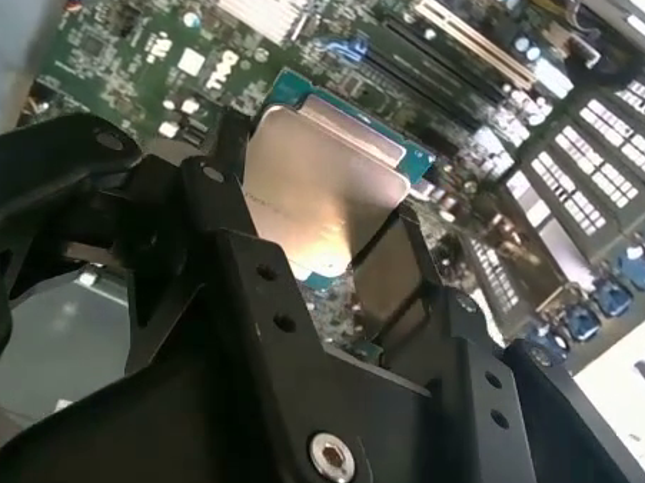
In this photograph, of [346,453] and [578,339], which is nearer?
[346,453]

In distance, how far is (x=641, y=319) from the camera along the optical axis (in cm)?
26.1

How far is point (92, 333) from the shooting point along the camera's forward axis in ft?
1.273

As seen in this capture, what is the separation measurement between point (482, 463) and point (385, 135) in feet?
0.269

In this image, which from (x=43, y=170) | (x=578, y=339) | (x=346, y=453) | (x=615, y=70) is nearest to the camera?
(x=346, y=453)

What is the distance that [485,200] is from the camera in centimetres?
38.1

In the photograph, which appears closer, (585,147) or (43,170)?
(43,170)

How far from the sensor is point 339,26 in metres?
0.320

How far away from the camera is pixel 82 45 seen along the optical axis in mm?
320

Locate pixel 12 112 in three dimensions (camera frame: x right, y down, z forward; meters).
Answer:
(-0.203, -0.084, 0.353)

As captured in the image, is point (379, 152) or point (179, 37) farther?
point (179, 37)

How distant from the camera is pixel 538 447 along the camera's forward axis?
10.4cm

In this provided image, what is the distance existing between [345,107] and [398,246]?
37 mm

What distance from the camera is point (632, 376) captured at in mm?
535

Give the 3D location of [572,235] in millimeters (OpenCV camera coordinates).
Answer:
(134, -4, 310)

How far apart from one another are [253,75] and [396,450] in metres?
0.291

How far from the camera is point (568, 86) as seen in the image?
349 millimetres

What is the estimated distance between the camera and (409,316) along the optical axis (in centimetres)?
12.8

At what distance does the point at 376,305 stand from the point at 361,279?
0.014 meters

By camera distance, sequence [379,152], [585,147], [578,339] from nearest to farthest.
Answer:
[379,152] → [578,339] → [585,147]

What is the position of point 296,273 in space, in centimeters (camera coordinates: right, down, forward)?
(-0.7, 0.9, 15.7)

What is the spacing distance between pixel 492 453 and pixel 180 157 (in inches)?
3.22

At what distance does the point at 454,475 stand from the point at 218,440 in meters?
0.031
